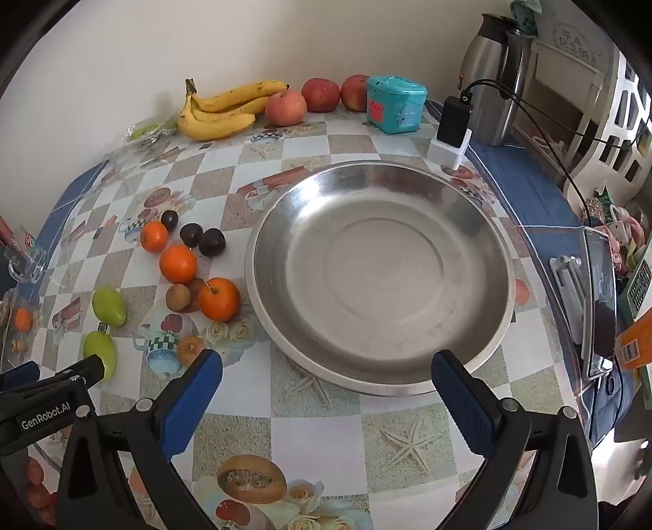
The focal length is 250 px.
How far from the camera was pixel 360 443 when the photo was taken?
0.493 ft

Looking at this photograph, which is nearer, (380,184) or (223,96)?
(380,184)

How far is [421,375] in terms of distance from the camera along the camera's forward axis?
156 millimetres

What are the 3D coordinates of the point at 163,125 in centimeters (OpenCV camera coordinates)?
(-32.7, -31.5, 35.6)

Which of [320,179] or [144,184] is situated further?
[144,184]

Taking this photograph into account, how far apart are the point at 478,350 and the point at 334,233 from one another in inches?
6.63

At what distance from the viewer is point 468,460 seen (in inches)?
5.15

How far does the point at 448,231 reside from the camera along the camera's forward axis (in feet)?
0.78

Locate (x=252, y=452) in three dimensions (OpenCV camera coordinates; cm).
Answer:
(-5.3, 12.8, 14.8)

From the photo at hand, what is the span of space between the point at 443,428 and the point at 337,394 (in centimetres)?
8.7

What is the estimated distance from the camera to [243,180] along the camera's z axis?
298mm

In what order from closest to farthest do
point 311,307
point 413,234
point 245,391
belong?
point 245,391, point 311,307, point 413,234

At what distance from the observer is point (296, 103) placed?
0.34 meters

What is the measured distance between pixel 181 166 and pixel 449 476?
516 mm

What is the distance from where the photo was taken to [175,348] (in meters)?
0.19

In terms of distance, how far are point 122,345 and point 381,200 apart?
0.33m

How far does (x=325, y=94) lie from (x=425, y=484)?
1.789 feet

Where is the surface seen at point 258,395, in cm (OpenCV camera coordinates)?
(-5.0, 8.8, 17.4)

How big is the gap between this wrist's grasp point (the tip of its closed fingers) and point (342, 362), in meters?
0.05

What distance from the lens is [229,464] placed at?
14.1 cm

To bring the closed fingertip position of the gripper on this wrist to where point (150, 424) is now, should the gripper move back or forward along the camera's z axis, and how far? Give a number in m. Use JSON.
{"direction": "back", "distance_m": 0.075}

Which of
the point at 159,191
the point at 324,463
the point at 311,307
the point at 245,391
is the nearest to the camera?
the point at 324,463

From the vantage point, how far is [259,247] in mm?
207

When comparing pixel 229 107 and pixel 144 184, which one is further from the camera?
pixel 229 107

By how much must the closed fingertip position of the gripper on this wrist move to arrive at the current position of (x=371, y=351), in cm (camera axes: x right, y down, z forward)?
(3.5, 1.9, 5.7)

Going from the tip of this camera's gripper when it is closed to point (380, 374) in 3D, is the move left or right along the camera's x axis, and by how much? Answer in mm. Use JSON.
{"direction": "right", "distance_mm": 39}

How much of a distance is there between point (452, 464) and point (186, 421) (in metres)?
0.18
